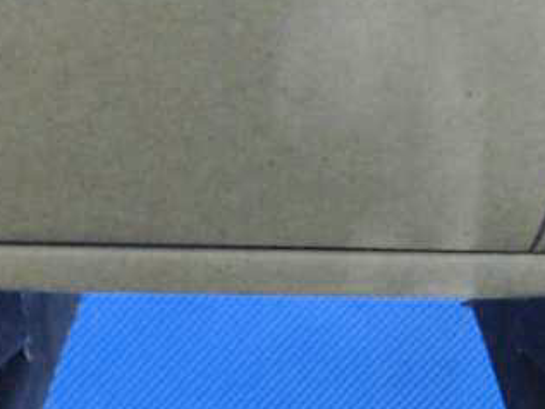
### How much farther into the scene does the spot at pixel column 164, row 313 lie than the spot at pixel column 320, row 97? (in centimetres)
7.4

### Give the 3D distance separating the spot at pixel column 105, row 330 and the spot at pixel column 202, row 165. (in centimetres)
8.2

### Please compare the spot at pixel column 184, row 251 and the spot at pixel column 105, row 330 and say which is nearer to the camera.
spot at pixel column 184, row 251

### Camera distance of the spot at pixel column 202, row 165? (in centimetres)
13.0

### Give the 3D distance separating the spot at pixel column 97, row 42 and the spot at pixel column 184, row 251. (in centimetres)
2.7

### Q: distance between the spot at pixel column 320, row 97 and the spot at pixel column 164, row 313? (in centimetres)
8.5

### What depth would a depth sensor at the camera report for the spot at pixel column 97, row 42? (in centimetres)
12.7

